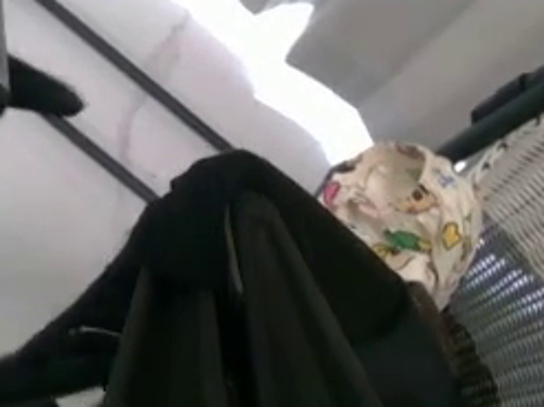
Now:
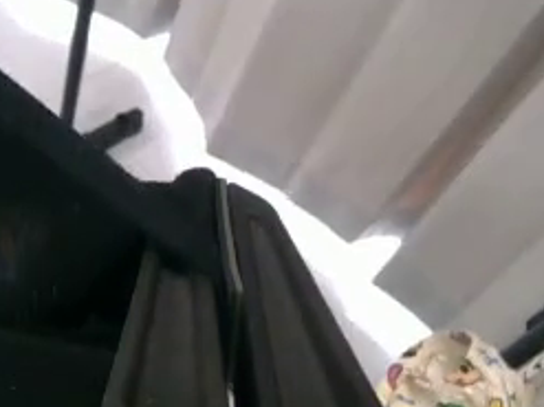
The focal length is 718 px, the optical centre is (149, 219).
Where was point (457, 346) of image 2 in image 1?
[404, 159]
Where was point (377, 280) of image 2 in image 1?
[290, 57]
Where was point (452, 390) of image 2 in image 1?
[402, 218]
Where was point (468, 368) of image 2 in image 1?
[421, 194]
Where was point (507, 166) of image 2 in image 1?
out of view
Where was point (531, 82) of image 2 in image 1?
out of view
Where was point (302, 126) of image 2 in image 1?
out of view
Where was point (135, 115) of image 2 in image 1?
out of view
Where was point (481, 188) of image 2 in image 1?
out of view
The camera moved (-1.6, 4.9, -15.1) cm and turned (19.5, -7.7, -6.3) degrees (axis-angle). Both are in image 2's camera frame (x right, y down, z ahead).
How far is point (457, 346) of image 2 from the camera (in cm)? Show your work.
Match in image 1: (404, 159)
Lens distortion: small
With the camera's turn undone = (404, 159) rotated by (-19.5, 7.7, 6.3) degrees = (523, 449)
Shift in y = 449 - 346 = 103 px
Pixels from centre = 449 - 219 = 230 px
Depth = (focal length * move down - pixels from centre * move ahead) / shift = (718 * 4.9 - 230 * (-15.1)) / 103 = (3518.2 - (-3473)) / 103 = 6991.2 / 103 = 67.9 cm
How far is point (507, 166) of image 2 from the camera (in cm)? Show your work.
Match in image 1: out of view, so can't triangulate
Depth by eye: about 102.2 cm
